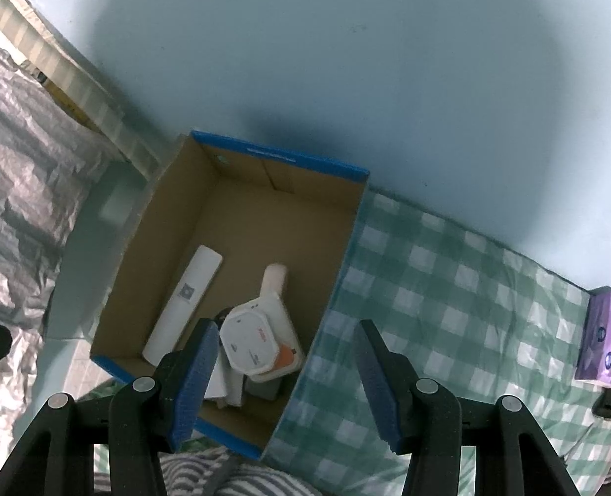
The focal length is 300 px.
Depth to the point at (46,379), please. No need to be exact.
Approximately 56 centimeters.

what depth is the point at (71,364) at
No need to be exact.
Approximately 67 centimeters.

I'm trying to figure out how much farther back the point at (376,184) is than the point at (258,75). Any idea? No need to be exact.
Approximately 11 centimeters.

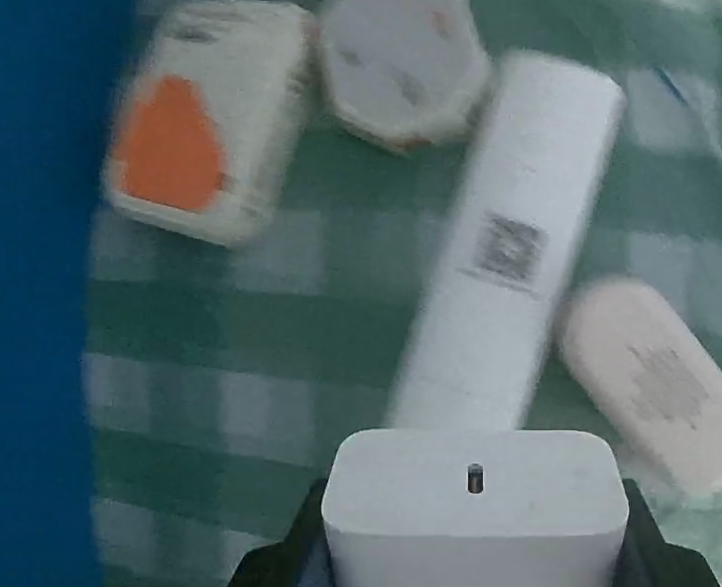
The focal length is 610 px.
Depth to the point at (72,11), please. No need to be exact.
Approximately 21 centimeters.

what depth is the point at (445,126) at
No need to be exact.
Approximately 19 centimeters.

